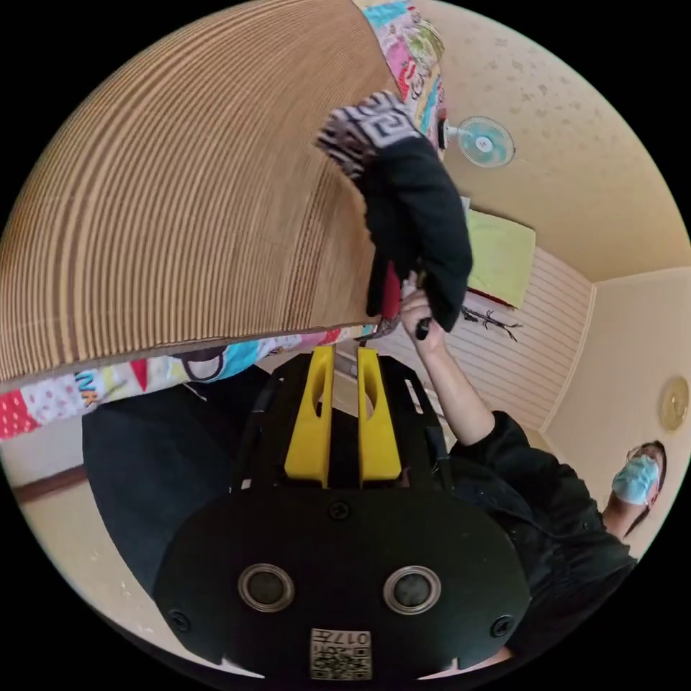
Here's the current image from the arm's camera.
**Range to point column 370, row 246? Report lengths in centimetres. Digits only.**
54.2

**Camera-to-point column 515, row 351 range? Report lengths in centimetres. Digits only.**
204.8

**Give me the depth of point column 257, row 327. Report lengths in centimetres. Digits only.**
28.2

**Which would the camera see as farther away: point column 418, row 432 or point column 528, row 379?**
point column 528, row 379

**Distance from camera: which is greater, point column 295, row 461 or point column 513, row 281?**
point column 513, row 281

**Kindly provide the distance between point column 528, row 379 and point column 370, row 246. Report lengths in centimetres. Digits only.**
281.5

